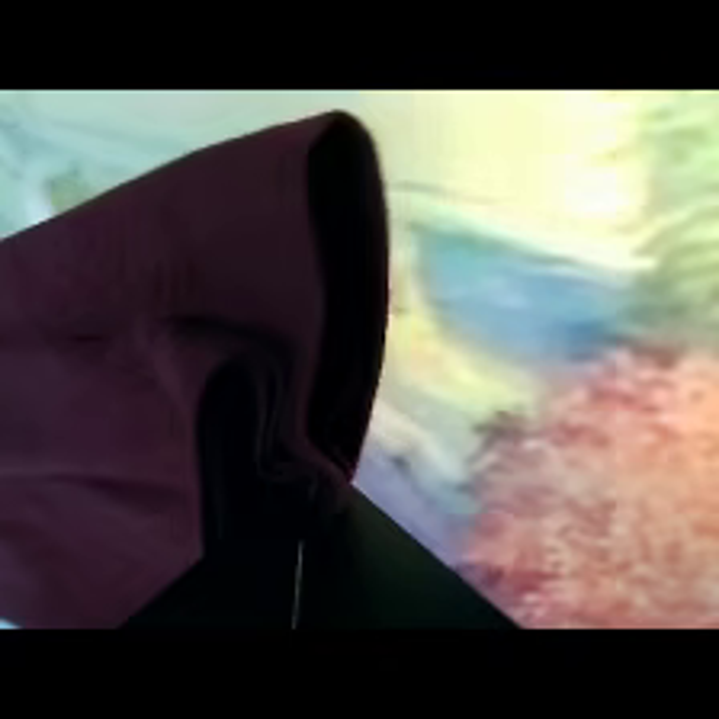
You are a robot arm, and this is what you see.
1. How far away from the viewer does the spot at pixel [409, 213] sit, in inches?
It's roughly 6.8 inches from the lens.
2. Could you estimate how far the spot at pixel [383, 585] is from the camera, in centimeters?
The camera is 13.5 centimeters from the spot at pixel [383, 585].
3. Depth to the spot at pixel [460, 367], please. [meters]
Around 0.178 meters.
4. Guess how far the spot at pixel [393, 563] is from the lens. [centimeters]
The depth is 14.4 centimeters.
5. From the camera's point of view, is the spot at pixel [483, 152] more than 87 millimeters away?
yep
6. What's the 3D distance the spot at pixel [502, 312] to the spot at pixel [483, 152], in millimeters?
About 35 millimeters apart.
